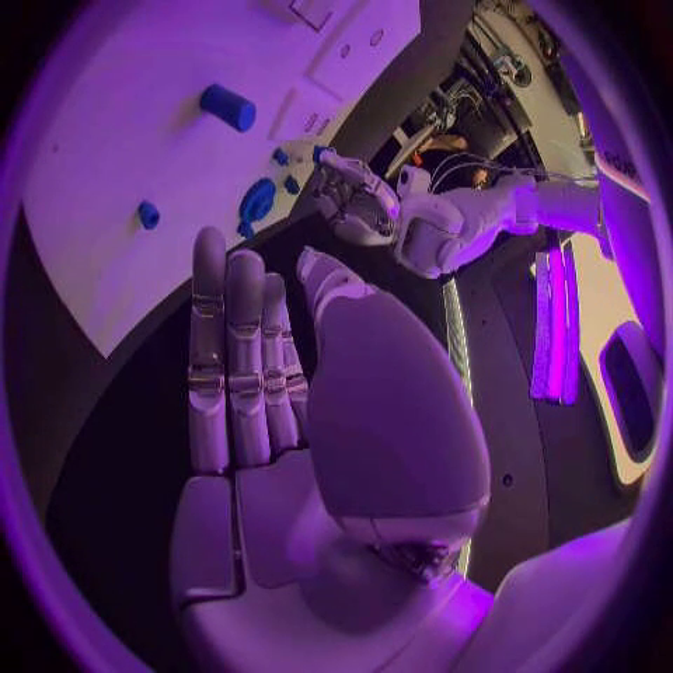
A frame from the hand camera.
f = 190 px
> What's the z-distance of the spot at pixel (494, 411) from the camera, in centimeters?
around 121.6 cm
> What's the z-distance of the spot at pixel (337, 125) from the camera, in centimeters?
around 23.5 cm
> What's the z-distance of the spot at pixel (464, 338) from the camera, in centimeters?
around 179.1 cm
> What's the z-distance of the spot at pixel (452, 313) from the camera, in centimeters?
around 210.5 cm
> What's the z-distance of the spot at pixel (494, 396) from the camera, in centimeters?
around 127.4 cm
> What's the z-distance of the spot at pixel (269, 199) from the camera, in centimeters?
around 23.6 cm
